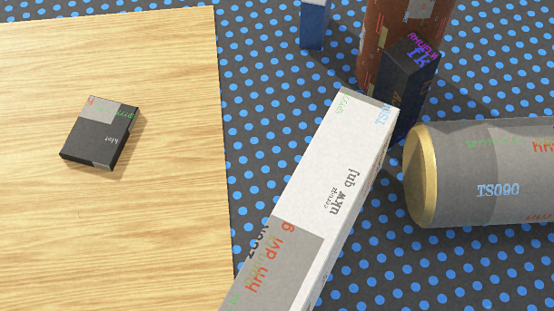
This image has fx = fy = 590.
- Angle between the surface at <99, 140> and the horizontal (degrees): 0
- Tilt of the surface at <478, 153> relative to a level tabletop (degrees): 7
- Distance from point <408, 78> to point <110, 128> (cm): 21
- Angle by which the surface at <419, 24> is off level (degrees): 90
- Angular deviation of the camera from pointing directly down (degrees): 29
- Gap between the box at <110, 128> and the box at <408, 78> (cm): 16
